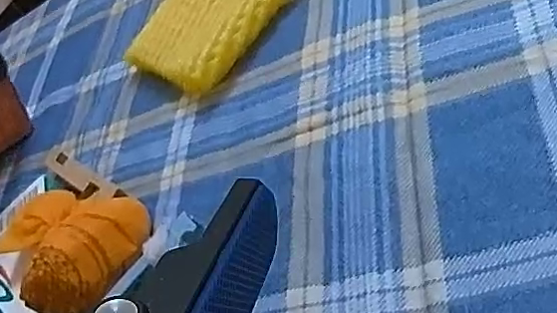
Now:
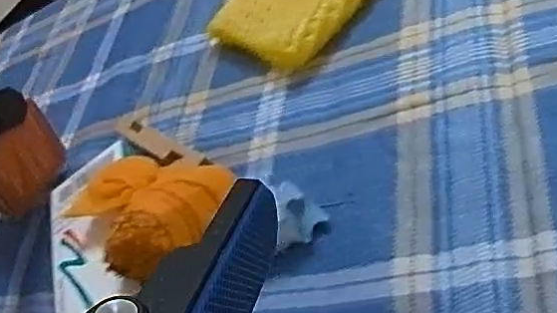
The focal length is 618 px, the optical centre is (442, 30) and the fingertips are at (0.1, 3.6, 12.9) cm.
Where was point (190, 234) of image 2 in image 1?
[100, 265]
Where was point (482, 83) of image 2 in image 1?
[377, 101]
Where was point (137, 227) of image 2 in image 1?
[47, 264]
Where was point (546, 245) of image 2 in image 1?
[435, 275]
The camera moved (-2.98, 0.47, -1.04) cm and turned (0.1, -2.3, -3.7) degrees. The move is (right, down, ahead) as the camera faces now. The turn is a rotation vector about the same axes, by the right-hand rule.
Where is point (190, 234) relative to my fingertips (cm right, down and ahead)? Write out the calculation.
In image 1: (100, 265)
Lens distortion: too large to triangulate
Depth by eye: about 19.4 cm
Right of the camera: about -8.8 cm
Down from the camera: about 7.1 cm
From the fingertips = (right, down, depth) - fingertips = (-8.8, 7.1, 19.4) - (0.1, 3.6, 12.9) = (-8.9, 3.5, 6.5) cm
Would closing now pinch that exact spot? no
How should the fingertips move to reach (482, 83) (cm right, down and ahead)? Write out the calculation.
In image 1: (377, 101)
Lens distortion: small
Without the rotation = (377, 101) rotated by (-0.1, 2.3, 3.7) degrees = (398, 98)
Shift in x = 398 - 482 = -84 px
Pixels from centre = 398 - 442 = -44 px
Depth = (focal length * move right - pixels from centre * move ahead) / shift = (618 * (-2.98) - (-44) * (-1.04)) / (-84) = (-1841.64 - 45.76) / (-84) = -1887.4 / (-84) = 22.5 cm
Right of the camera = (x - centre x) * depth / focal length = (482 - 442) * 22.5 / 618 = 1.5 cm
Down from the camera = (y - centre y) * depth / focal length = (83 - 30) * 22.5 / 618 = 1.9 cm
From the fingertips = (right, down, depth) - fingertips = (1.5, 1.9, 22.5) - (0.1, 3.6, 12.9) = (1.4, -1.7, 9.6) cm
Would closing now pinch that exact spot? no
